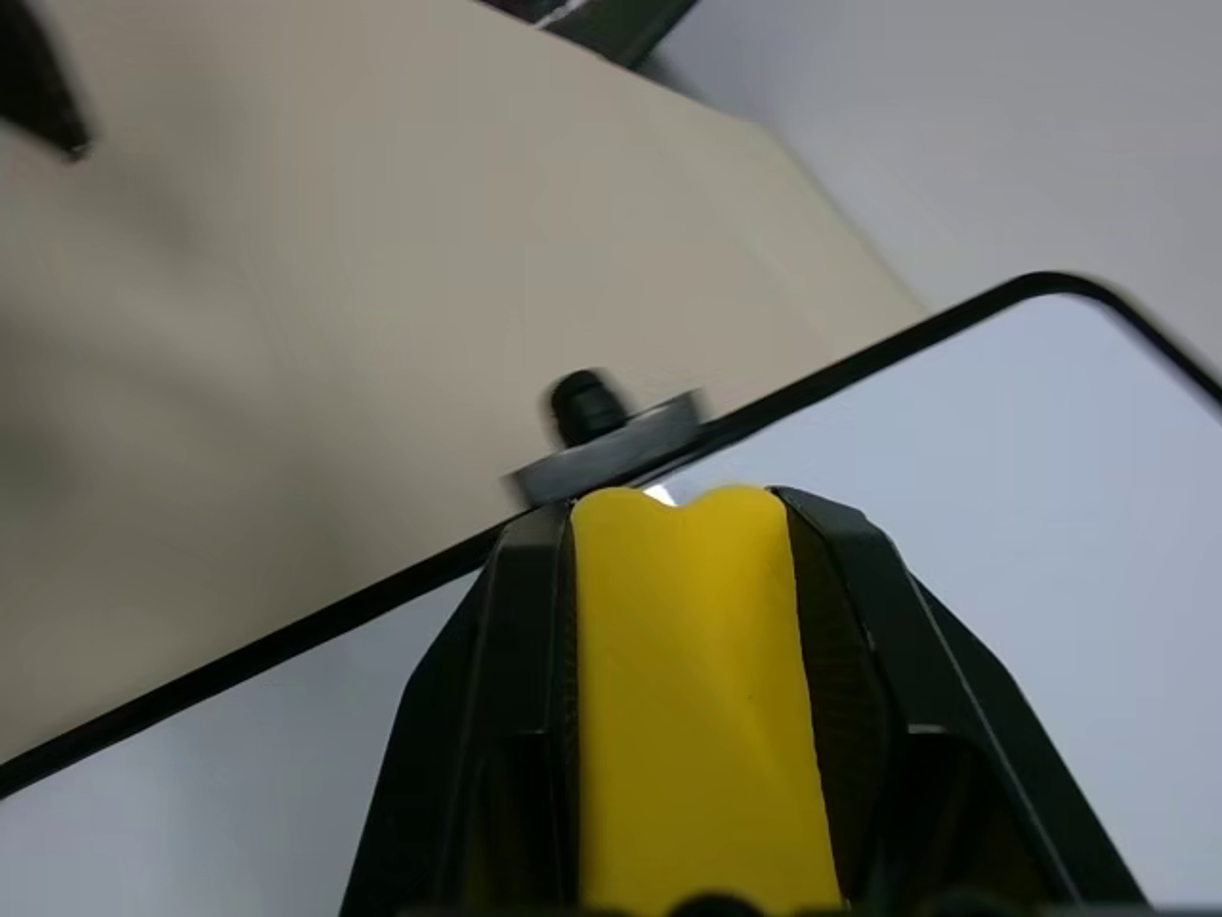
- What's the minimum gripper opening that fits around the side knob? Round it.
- 1 cm
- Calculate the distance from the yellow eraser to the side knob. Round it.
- 6 cm
